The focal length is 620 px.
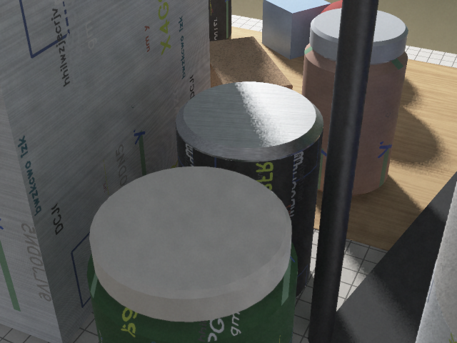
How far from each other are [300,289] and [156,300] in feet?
0.521

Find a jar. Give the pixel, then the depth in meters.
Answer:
(193, 261), 0.215 meters

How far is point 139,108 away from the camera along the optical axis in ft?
1.126

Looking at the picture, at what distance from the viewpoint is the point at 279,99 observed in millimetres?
319

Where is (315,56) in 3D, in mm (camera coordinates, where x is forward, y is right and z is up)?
(388, 54, 72)

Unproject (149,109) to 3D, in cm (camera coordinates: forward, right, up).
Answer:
(35.4, -4.5, 3.5)

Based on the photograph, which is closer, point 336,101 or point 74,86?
point 336,101

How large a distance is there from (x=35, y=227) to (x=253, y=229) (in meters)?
0.108

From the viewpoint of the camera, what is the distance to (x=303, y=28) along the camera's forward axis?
0.604 metres

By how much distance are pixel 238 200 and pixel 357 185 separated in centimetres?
19.4

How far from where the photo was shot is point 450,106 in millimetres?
534

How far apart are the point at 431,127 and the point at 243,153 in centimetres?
27.7

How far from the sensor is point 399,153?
18.72 inches

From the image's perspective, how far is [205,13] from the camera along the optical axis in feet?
1.297

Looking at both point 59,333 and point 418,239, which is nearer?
point 59,333

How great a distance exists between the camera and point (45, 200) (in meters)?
0.280

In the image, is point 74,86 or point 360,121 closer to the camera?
point 360,121

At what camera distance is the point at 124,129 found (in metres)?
0.333
